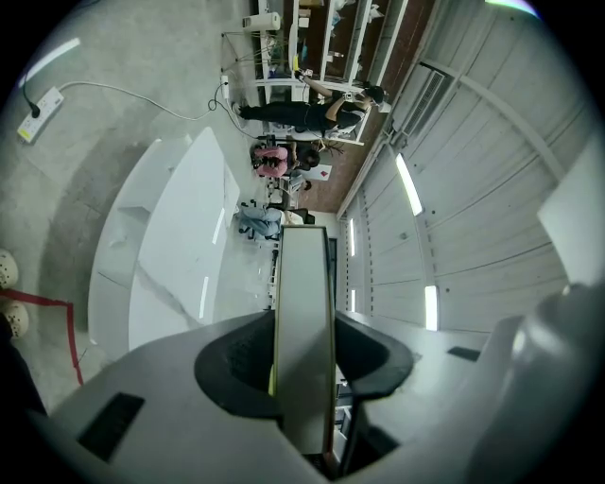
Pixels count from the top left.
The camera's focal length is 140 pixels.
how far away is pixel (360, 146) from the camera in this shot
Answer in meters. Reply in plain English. Estimated at 3.12 m.
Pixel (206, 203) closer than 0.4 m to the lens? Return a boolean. false
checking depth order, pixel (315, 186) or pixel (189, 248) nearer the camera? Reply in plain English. Pixel (189, 248) is nearer.
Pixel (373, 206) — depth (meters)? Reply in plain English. Around 3.81 m.
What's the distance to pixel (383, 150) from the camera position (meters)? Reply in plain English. Close to 3.06 m.
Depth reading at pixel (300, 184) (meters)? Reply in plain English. Close to 3.49 m.
